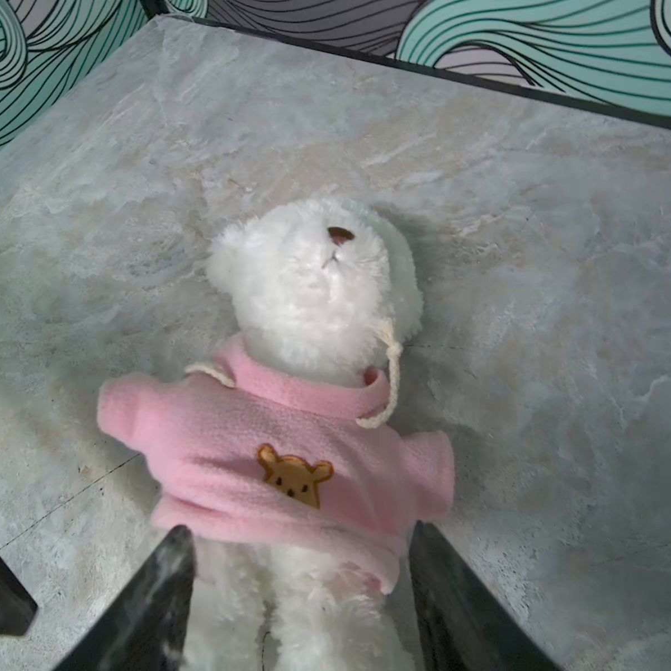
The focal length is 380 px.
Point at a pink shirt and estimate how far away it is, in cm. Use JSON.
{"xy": [267, 467], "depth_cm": 16.5}
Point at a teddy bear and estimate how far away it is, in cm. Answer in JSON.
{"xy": [301, 490], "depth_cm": 16.4}
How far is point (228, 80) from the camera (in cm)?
48.6
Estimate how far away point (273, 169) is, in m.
0.395
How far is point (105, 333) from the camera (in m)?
0.345
